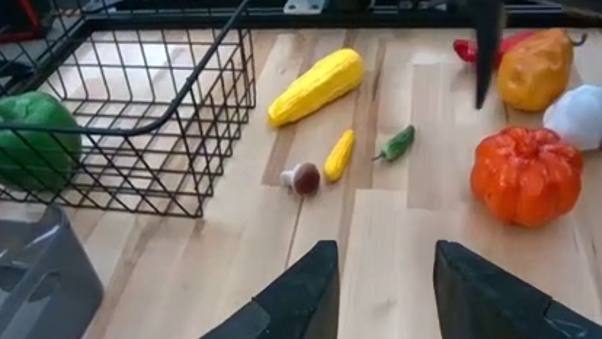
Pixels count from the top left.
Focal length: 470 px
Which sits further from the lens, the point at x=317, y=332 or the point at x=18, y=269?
the point at x=18, y=269

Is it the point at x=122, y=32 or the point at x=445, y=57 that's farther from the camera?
the point at x=122, y=32

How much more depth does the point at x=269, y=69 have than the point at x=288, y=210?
about 16.2 cm

